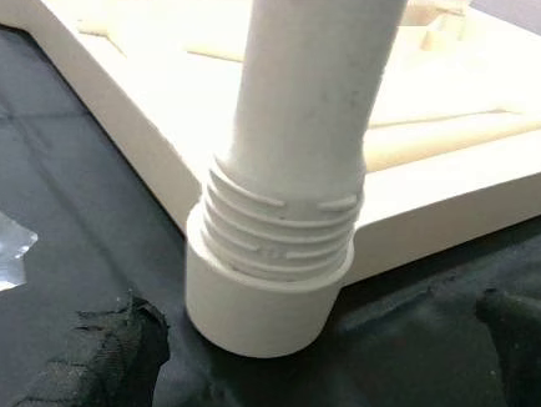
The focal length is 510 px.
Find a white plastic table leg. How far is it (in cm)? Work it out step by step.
Pixel: (276, 265)
Endpoints: (231, 142), (365, 171)
Size in the image = √((365 − 231)² + (171 − 142)²) = 137 px
Actual size ≈ 3.5 cm
Distance from the camera = focal length × actual size ÷ size in the image = 510 × 3.5 ÷ 137 = 13.0 cm
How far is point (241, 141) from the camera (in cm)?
12.5
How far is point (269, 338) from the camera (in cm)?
16.7
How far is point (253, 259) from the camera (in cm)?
14.0
